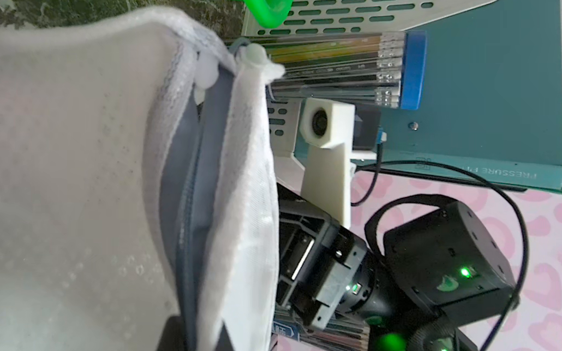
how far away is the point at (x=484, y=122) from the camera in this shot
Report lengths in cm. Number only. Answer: 38.6
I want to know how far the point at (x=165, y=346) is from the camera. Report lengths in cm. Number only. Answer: 7.6
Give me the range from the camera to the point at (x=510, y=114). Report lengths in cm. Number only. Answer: 38.3
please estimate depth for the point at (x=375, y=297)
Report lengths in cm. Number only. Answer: 29.8
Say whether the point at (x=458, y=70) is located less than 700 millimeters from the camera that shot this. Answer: Yes.
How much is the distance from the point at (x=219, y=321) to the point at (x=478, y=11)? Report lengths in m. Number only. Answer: 0.422
